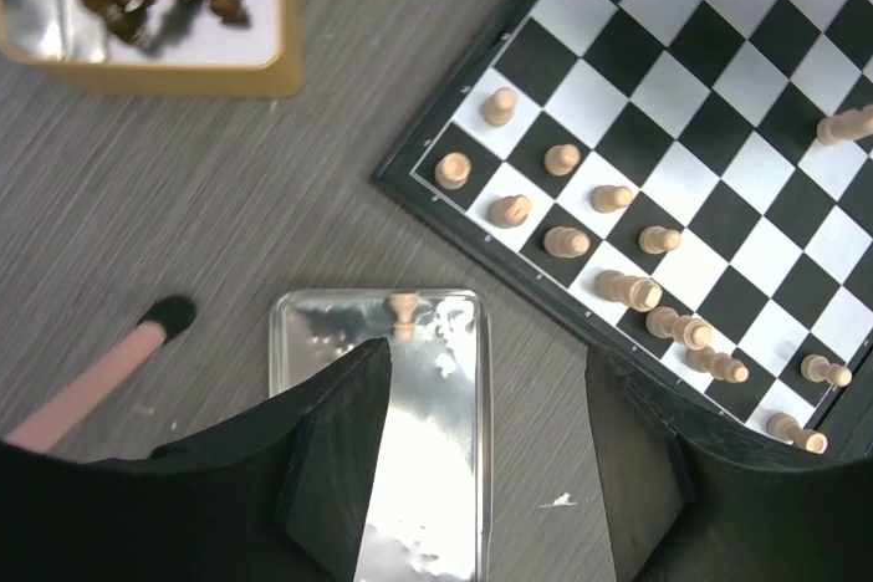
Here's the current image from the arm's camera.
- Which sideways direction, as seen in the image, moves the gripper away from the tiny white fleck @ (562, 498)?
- left
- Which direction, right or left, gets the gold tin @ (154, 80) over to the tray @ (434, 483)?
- right
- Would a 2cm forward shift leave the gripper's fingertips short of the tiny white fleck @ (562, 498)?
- yes
